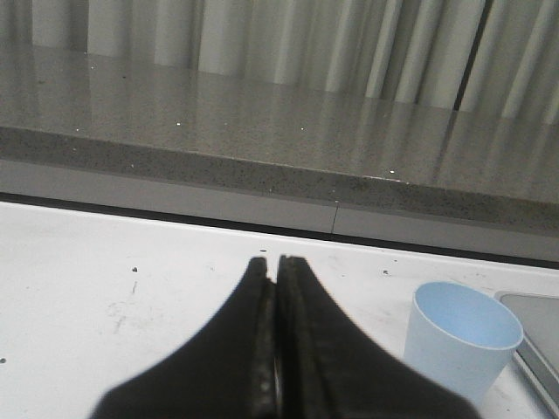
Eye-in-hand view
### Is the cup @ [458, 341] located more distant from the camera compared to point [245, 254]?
no

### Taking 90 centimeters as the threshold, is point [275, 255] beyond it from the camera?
no

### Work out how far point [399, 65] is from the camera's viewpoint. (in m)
1.111 meters

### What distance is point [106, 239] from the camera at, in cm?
48.4 centimeters

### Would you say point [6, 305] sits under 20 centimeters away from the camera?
no

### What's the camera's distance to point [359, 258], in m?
0.528 meters

